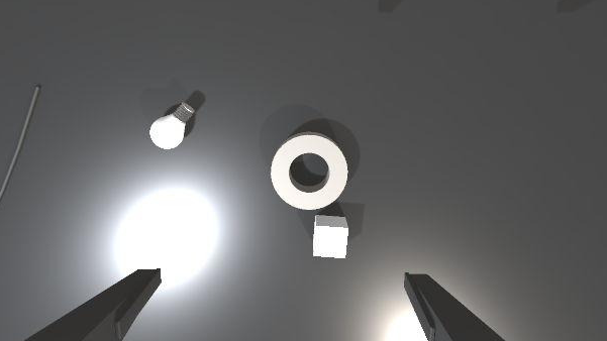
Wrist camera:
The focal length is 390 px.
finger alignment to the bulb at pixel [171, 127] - 3.8 inches to the left / 1.4 inches up
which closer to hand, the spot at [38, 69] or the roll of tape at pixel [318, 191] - the roll of tape at pixel [318, 191]
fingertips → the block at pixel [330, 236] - 6.5 inches
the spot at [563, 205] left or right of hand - right
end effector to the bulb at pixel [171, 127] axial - 6.3 inches
